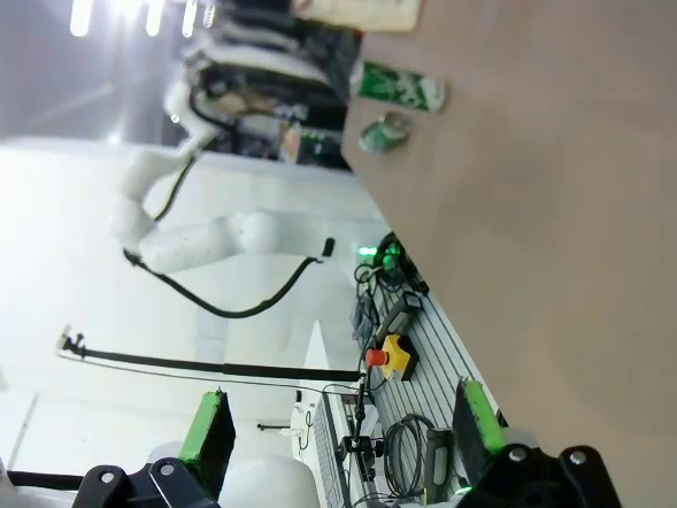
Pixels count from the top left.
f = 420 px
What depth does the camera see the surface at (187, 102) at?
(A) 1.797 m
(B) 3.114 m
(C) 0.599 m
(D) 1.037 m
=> (D)
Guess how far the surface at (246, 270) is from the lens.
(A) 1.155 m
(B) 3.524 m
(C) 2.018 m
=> (C)
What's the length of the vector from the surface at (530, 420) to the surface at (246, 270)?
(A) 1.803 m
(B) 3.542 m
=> (A)
